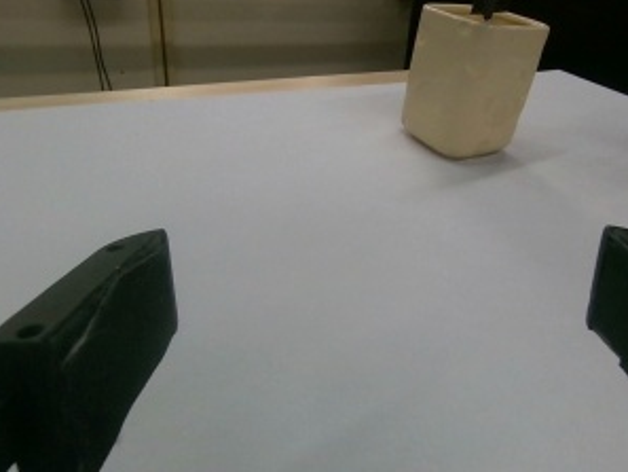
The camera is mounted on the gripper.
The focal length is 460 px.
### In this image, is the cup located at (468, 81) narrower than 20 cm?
yes

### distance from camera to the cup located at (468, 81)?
0.343 m

